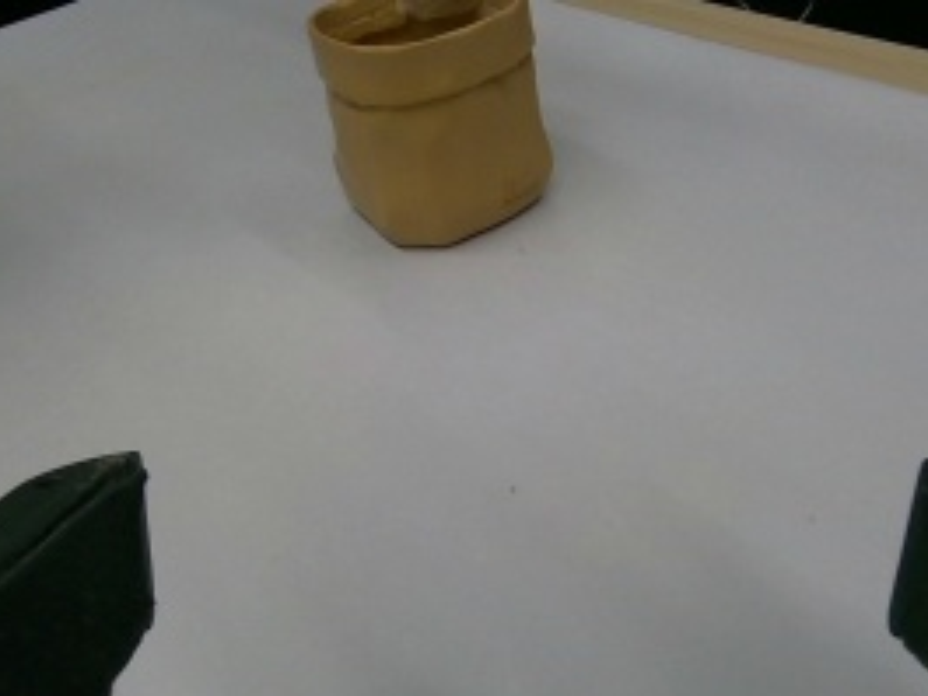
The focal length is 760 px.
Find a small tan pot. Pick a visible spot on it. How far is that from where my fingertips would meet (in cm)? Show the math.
Where the fingertips would meet: pixel (503, 463), depth ≈ 11.2 cm
Small tan pot: pixel (432, 82), depth ≈ 24.7 cm
Forward = object depth − fingertip depth = 24.7 − 11.2 = 13.5 cm
Right of the fingertips ≈ -1.2 cm
Down from the fingertips ≈ -11.6 cm
Straight-line distance = √(forward² + right² + down²) = √(13.5² + (-1.2)² + (-11.6)²) = 17.8 cm
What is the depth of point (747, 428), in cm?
21.8
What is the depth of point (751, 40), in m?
0.434
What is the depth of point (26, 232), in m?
0.340
